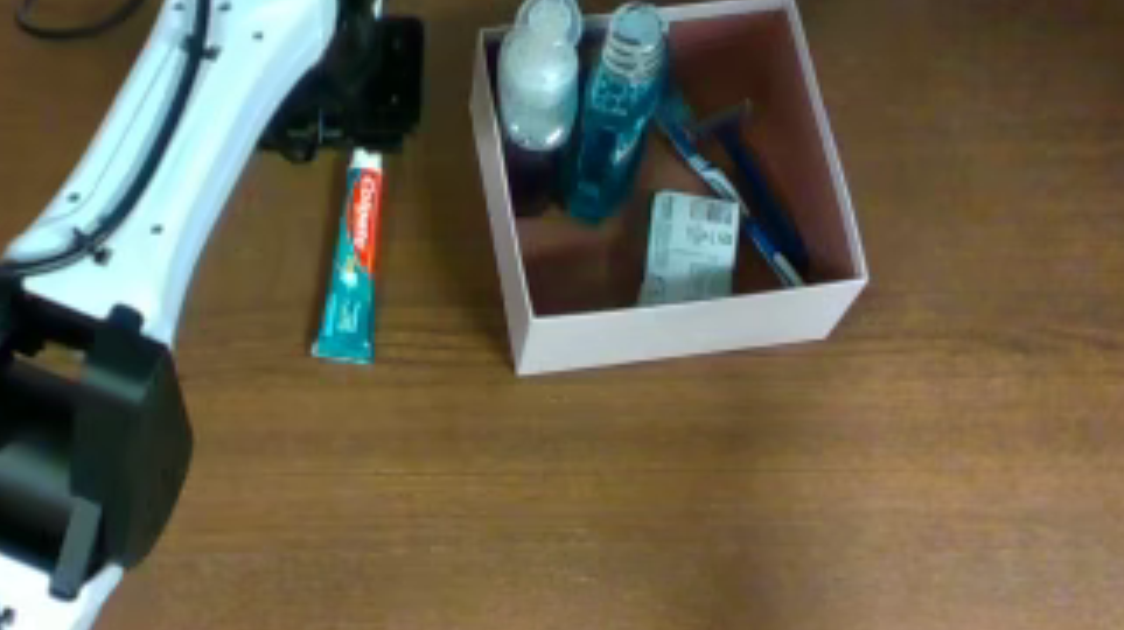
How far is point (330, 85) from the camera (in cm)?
77.9
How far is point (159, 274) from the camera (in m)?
0.580
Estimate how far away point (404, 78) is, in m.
0.823
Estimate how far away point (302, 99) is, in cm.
79.7
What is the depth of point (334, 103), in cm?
79.9
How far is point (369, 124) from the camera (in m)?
0.816
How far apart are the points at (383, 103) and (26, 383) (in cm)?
27.4
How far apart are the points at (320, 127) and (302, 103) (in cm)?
2.1
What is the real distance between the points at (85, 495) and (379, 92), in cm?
30.9
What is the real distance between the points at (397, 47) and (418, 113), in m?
0.039
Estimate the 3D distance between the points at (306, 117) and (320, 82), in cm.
4.5
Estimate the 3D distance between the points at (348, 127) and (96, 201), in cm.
24.9
